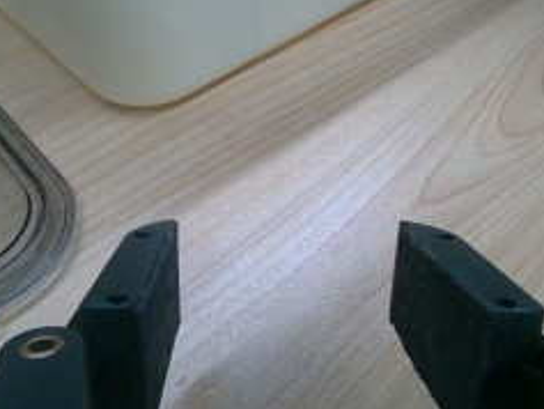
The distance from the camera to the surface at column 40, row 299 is 5 inches.
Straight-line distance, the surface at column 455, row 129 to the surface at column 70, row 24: 5 inches.
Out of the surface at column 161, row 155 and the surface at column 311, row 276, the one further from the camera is the surface at column 161, row 155.
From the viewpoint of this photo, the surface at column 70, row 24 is 6 inches away.
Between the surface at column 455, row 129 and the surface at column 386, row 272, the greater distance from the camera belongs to the surface at column 455, row 129.
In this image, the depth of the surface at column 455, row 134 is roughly 7 inches.
